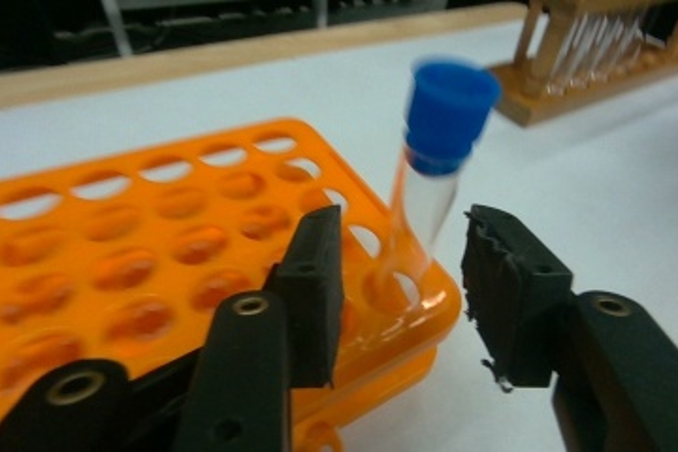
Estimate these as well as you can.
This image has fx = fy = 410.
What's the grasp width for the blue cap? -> Approximately 1.5 cm
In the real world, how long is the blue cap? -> Approximately 2.2 cm
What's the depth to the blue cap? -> Approximately 7.6 cm
